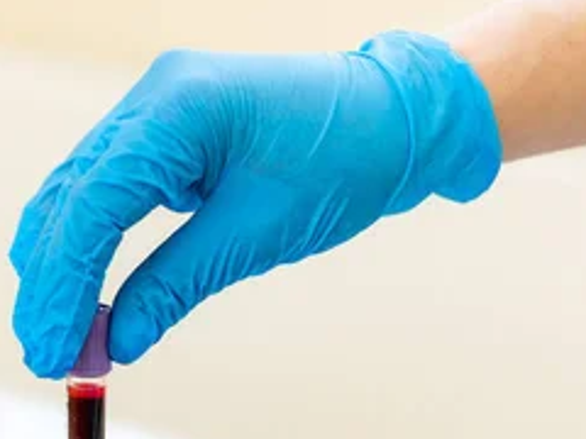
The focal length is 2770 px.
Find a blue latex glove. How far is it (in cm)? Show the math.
Pixel: (245, 179)
Edge pixels: (20, 276), (474, 76)
Apparent size = sqrt((474 - 20)**2 + (276 - 76)**2) = 496 px
Physical size ~ 17.7 cm
Distance from the camera = focal length * physical size / apparent size = 2770 * 17.7 / 496 = 98.8 cm
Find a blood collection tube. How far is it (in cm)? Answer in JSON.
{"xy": [86, 435], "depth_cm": 91.7}
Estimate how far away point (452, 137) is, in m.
1.006
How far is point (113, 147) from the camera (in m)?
0.955
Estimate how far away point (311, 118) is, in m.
0.982
